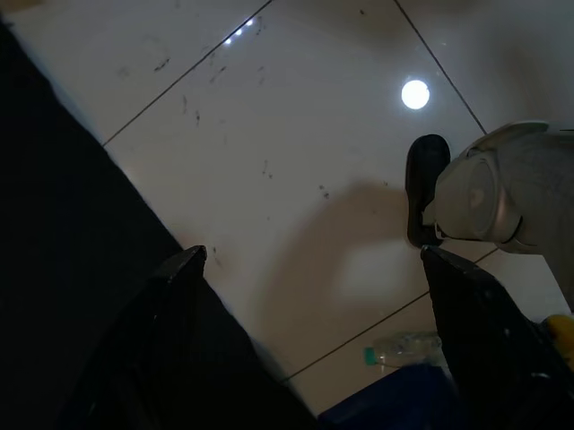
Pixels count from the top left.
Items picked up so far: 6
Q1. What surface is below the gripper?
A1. A pale tiled floor

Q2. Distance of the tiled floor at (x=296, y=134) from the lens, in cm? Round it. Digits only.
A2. 60

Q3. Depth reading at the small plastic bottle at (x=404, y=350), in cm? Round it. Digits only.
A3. 59

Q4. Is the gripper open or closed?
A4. Open

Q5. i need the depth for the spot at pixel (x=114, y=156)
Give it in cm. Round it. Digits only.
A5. 62

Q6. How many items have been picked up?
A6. 6 items

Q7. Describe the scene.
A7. A dark gripper is held over a pale, shiny tiled floor with scattered dark marks and bright light reflections. On the right are a pale rounded object and a dark elongated one, with a clear bottle and something dark blue near the bottom. A large dark area fills the left side.

